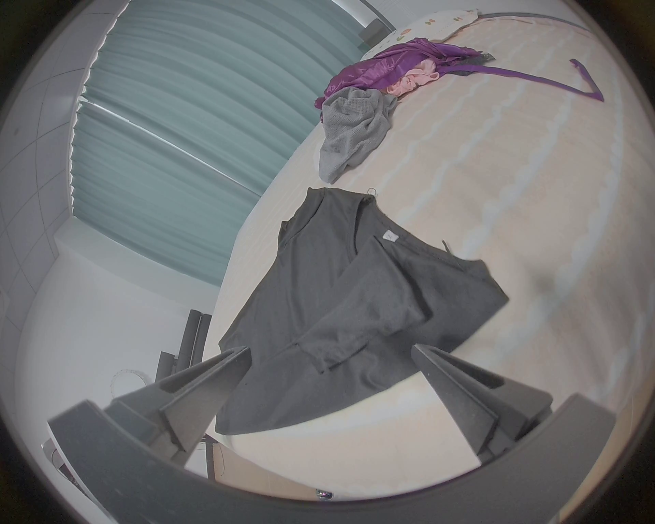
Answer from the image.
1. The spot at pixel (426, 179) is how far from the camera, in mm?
182 mm.
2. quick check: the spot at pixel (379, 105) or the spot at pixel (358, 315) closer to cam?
The spot at pixel (358, 315).
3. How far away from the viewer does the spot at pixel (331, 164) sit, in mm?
333 mm.
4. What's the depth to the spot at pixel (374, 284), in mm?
170 mm.
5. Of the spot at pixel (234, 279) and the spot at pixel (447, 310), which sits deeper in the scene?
The spot at pixel (234, 279).
